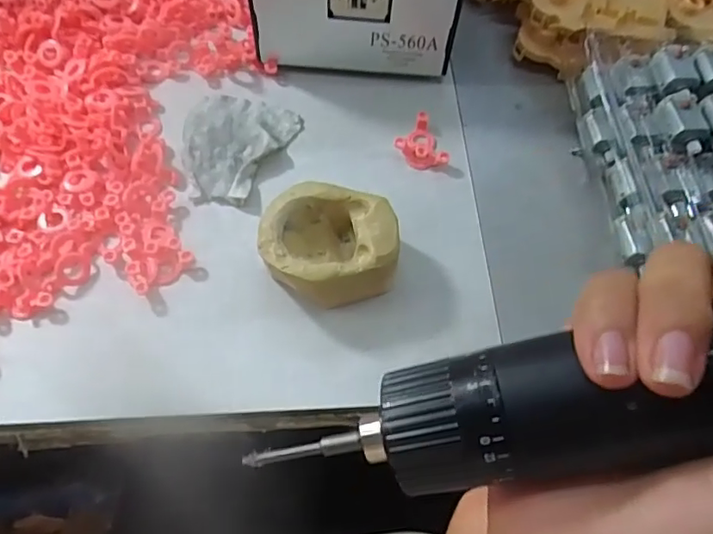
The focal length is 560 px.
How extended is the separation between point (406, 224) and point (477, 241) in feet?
0.137

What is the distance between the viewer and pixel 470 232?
324 mm

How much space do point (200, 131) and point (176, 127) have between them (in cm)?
1.7

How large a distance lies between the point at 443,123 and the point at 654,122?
0.403ft

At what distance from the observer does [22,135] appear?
32.4 centimetres

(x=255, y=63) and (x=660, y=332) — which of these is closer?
(x=660, y=332)

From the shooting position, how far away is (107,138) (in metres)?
0.332

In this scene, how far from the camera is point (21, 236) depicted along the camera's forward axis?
0.307 meters

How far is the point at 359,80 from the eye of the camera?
14.97 inches

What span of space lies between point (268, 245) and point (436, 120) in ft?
0.503

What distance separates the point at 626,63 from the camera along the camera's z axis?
324 mm

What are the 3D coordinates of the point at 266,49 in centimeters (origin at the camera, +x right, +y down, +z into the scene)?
(-5.9, -14.1, 36.6)

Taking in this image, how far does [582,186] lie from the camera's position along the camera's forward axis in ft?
1.062

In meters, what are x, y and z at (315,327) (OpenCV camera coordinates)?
(-0.021, 0.032, 0.294)

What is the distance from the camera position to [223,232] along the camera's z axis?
1.049 ft

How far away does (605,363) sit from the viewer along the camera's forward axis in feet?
0.399

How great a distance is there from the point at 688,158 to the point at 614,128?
0.042 m

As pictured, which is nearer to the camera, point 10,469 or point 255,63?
point 255,63

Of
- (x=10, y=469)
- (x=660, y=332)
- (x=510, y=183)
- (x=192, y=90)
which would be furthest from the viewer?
(x=10, y=469)

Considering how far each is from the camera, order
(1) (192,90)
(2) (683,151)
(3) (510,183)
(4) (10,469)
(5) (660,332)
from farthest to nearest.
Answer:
(4) (10,469) → (1) (192,90) → (3) (510,183) → (2) (683,151) → (5) (660,332)

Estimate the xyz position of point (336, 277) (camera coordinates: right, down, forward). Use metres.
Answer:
(-0.010, 0.005, 0.273)

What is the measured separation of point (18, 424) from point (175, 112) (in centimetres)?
20.2
